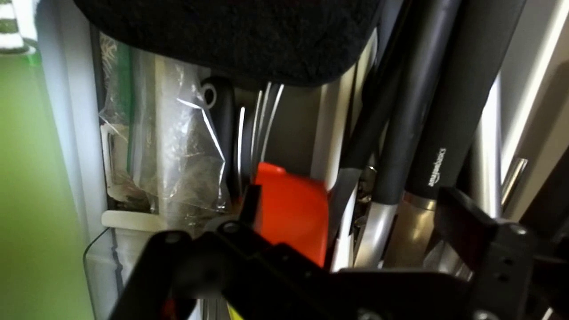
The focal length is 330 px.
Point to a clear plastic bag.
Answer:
(186, 146)

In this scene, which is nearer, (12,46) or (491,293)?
(491,293)

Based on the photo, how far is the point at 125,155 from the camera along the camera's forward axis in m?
0.256

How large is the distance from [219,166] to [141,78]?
7.3cm

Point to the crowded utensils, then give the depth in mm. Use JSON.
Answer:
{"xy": [396, 169], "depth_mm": 193}

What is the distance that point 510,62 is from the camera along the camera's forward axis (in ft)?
0.639

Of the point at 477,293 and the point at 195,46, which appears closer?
the point at 477,293

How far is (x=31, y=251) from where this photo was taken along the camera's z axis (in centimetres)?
25.5

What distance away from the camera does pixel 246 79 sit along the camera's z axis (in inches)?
8.60

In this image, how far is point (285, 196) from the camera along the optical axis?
198mm

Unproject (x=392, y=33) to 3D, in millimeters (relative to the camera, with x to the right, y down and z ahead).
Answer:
(59, -71, 183)

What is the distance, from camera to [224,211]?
0.707 ft

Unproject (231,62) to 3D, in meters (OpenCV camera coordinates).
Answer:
(-0.027, -0.048, 0.160)

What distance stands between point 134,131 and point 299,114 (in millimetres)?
116

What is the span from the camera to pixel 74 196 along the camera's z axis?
9.70 inches

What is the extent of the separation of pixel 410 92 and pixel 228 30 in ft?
0.327

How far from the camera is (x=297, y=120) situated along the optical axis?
0.236 metres

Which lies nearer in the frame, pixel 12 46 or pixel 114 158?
pixel 12 46

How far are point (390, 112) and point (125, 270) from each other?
0.260 m
